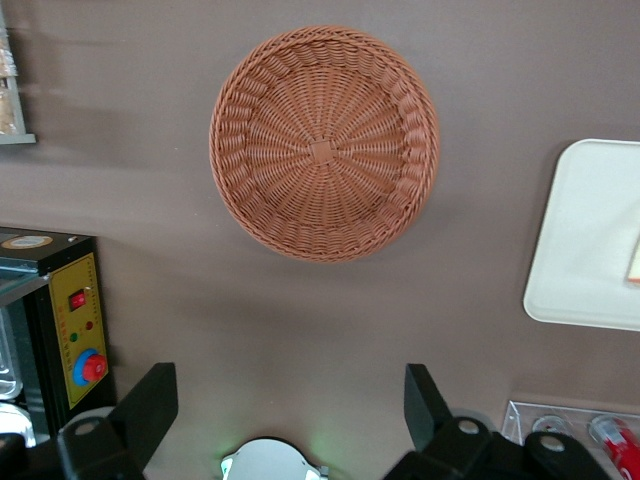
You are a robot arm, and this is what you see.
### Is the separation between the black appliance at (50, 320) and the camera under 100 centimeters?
Yes

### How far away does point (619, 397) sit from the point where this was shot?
61.3 centimeters

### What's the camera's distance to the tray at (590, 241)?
54.0 centimeters

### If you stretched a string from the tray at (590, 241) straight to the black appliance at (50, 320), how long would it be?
76.2 centimeters

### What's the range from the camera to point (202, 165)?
56.8 centimeters

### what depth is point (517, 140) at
51.2 centimeters

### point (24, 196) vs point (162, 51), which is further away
Point (24, 196)

